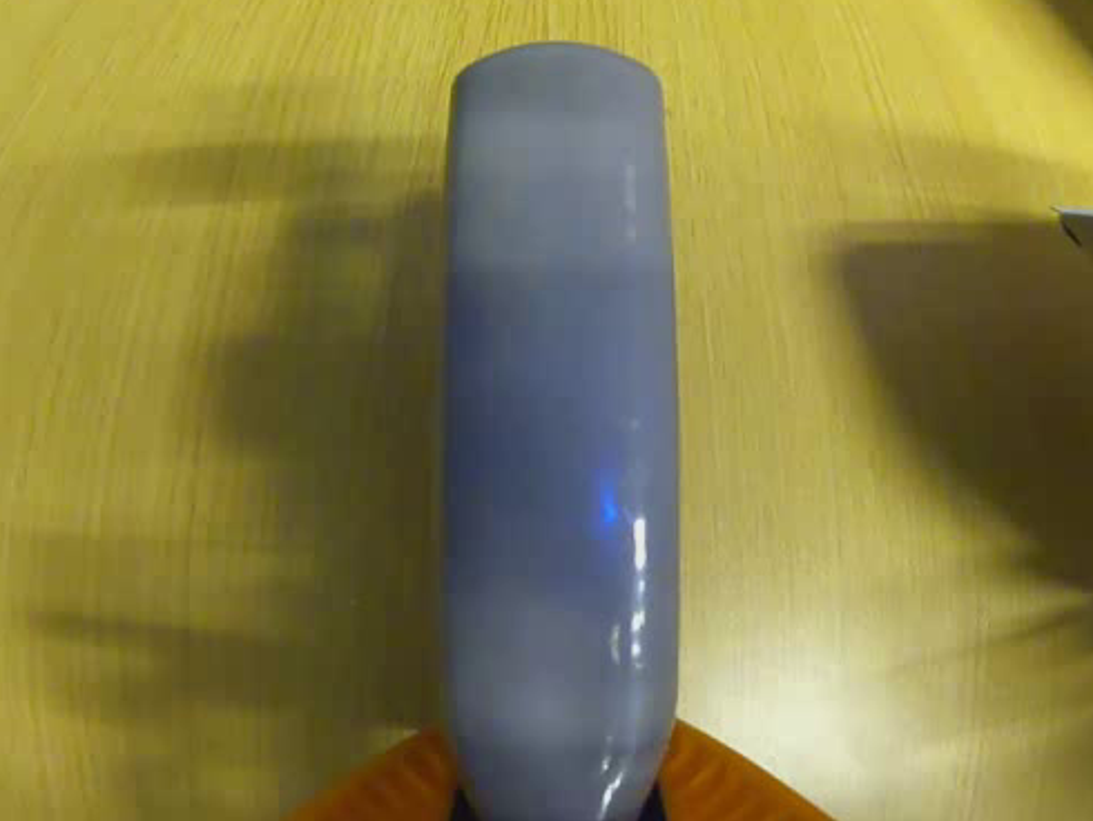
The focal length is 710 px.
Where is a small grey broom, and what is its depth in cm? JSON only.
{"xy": [560, 422], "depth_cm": 10.7}
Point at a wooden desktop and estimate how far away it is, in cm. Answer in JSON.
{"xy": [119, 315], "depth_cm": 16.4}
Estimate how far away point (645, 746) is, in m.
0.10
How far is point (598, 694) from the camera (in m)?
0.10
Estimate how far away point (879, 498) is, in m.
0.17
